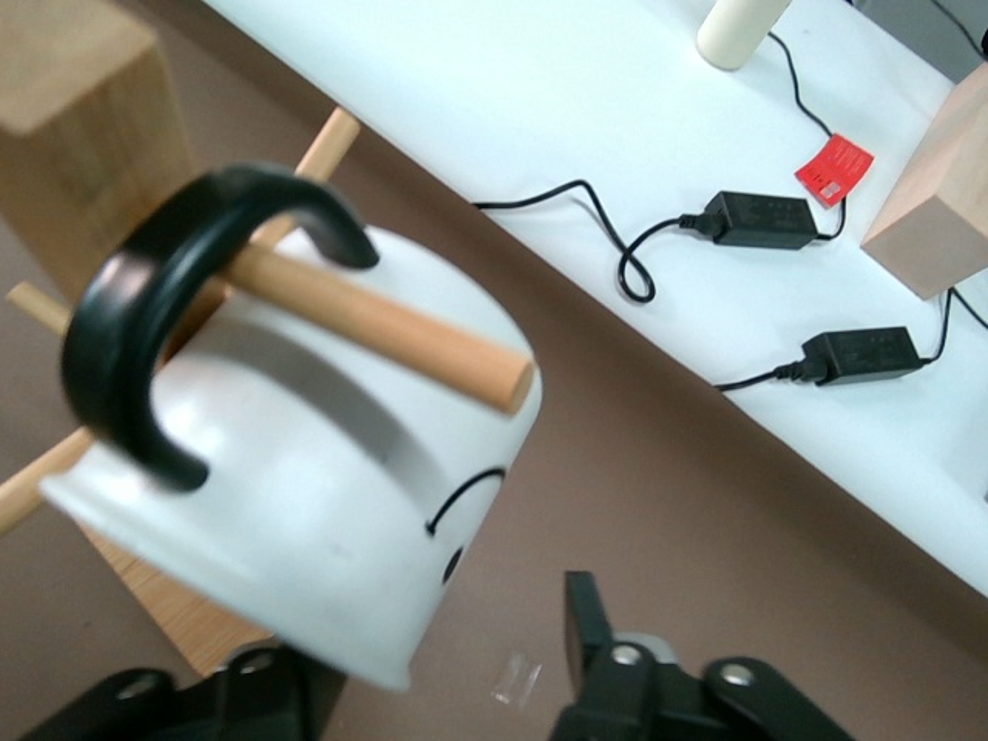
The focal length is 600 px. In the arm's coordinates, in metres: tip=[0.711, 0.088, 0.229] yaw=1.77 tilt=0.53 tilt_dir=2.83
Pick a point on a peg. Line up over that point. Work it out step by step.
Peg: pixel (386, 332)
Going straight down, the gripper lands at: (382, 607)
Offset right in the picture ≈ -0.030 m
Offset up in the picture ≈ 0.038 m
Picture right, in the arm's axes = (cos(yaw), sin(yaw)) = (cos(1.77), sin(1.77)) = (-0.198, 0.980)
Picture up, in the arm's axes = (-sin(yaw), cos(yaw)) = (-0.980, -0.198)
Move = offset right × picture right + offset up × picture up = -0.030 × (-0.198, 0.980) + 0.038 × (-0.980, -0.198) = (-0.031, -0.037) m
Target = tip + move = (0.711, 0.088) + (-0.031, -0.037) = (0.680, 0.051) m
Length of the move = √((-0.031)² + (-0.037)²) = 0.048 m
Lined up already (within 0.02 m)? 0.048 ≥ 0.02, so no
